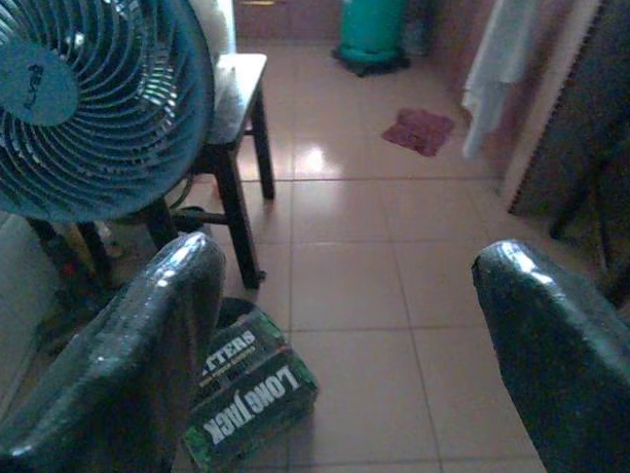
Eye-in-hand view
Work out how far pixel (x=419, y=146) is from the camera's viewpoint. Give it in mm. approx. 1319 mm
Work out how far pixel (x=49, y=116) is from the camera's viewpoint. Give it in mm. approx. 309 mm
Work out how far pixel (x=374, y=450) is from the camera's viewpoint. Give it in mm. approx. 742 mm
Work out how far pixel (x=588, y=299) is from the camera's viewpoint. Give it in mm. approx. 70 mm
Work out how far pixel (x=176, y=135) is from the camera's viewpoint. Give it in mm. approx. 338 mm
Work out how far pixel (x=10, y=389) is from the camera's viewpoint. Give it in mm. approx. 807 mm
